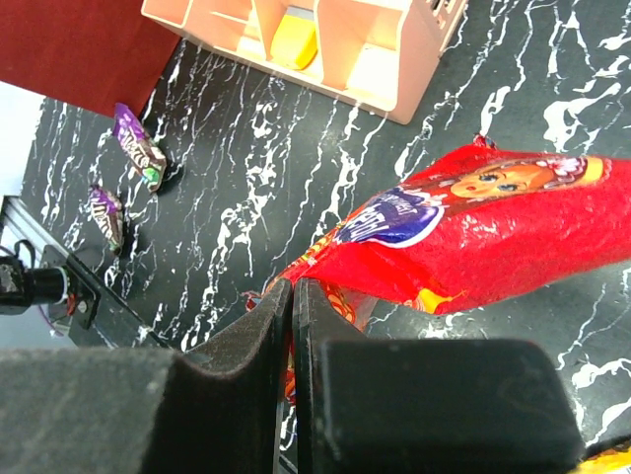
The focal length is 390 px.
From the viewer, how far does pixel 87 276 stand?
64.9 cm

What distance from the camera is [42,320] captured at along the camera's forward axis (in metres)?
0.734

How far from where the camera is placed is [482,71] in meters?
0.330

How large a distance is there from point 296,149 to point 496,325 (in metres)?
0.266

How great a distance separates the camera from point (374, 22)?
1.060ft

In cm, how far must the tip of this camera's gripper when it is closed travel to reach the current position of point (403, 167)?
24.9

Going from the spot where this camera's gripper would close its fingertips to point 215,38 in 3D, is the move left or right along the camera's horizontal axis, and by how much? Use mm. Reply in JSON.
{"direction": "left", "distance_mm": 106}

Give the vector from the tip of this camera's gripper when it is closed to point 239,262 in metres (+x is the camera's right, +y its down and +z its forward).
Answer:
(-0.085, 0.009, 0.320)

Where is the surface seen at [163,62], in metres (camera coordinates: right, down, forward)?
(-0.219, -0.254, 0.549)

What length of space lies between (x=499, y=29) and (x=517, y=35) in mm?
16

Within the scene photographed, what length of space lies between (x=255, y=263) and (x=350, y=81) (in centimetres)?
22.4

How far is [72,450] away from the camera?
28mm

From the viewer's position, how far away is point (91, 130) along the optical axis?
2.158 ft

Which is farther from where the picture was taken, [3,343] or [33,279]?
[3,343]

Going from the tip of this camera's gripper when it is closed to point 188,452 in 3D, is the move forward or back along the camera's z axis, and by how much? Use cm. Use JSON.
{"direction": "back", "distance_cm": 10.7}

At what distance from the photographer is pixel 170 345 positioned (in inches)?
20.96

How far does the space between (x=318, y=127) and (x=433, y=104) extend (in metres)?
0.122

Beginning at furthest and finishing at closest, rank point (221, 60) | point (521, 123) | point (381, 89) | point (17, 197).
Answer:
point (17, 197) → point (221, 60) → point (381, 89) → point (521, 123)

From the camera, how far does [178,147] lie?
1.753ft

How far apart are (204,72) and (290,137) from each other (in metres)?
0.179

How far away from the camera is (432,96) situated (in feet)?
1.154

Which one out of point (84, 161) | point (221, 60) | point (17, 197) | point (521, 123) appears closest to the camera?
point (521, 123)

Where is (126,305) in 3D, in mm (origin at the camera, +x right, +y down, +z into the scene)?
(-290, 99, 590)

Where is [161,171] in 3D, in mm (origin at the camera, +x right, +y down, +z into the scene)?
(-213, -95, 532)

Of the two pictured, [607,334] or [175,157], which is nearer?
[607,334]

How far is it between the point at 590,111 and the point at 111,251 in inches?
24.94
